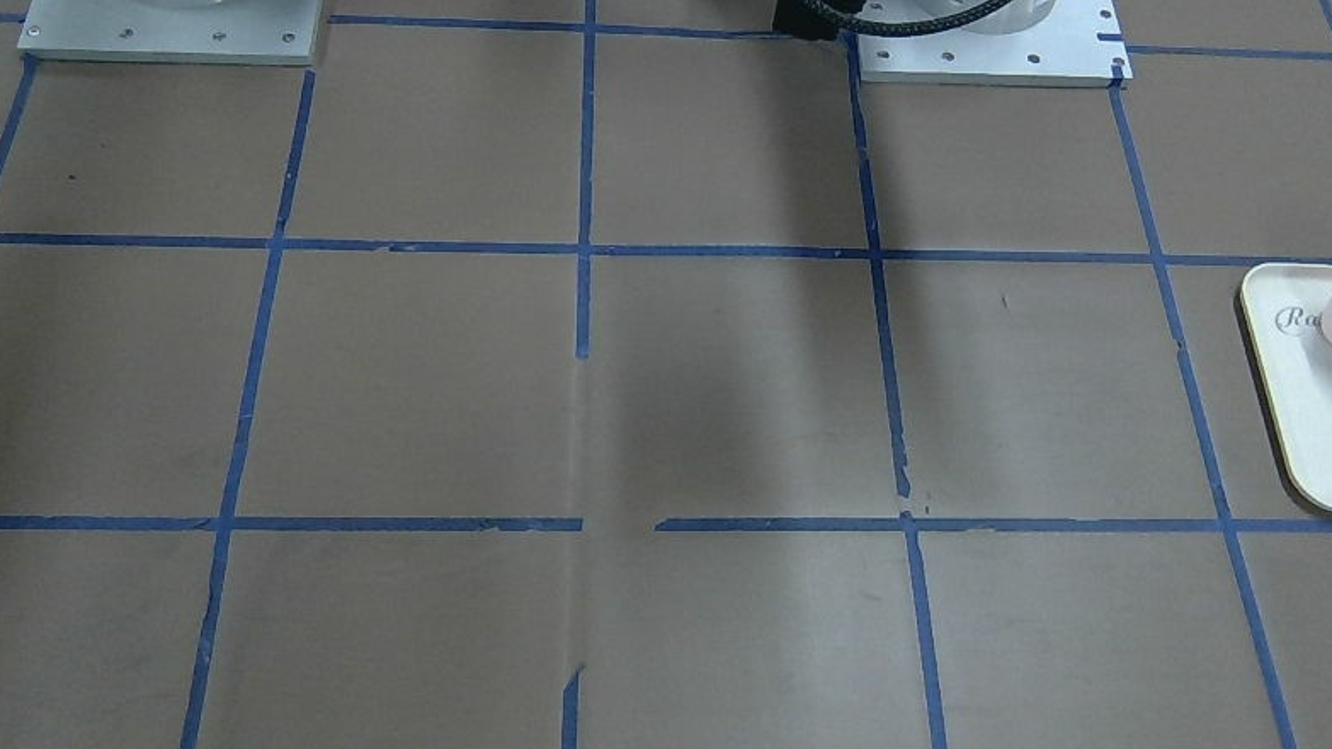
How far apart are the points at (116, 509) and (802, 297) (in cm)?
53.5
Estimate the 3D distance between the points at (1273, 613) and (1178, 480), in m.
0.112
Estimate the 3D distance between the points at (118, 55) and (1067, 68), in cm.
85.5
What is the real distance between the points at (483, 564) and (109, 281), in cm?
39.0
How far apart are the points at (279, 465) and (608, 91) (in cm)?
43.1
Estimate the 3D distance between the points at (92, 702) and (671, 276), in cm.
51.0
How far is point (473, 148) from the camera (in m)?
1.018
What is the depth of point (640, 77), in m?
1.063
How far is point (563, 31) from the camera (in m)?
1.088
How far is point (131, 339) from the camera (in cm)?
90.7
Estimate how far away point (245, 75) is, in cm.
104.4
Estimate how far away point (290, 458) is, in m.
0.866
